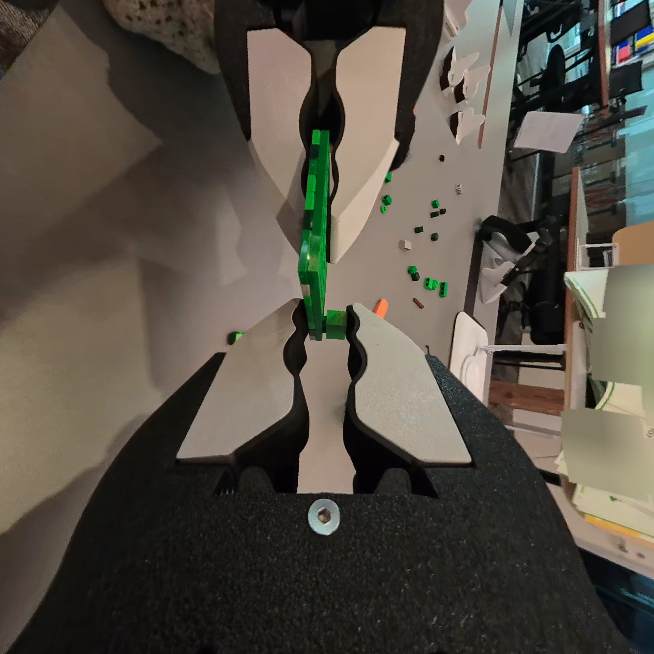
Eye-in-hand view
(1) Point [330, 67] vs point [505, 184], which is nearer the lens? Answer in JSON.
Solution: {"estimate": "point [330, 67]"}
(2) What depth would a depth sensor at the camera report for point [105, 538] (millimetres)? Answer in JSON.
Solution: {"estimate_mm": 49}
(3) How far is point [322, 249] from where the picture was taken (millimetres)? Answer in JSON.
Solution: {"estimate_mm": 101}
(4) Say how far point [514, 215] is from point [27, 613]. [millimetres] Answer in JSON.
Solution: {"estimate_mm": 4197}
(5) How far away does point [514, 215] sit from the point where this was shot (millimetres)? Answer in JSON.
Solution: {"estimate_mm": 3264}
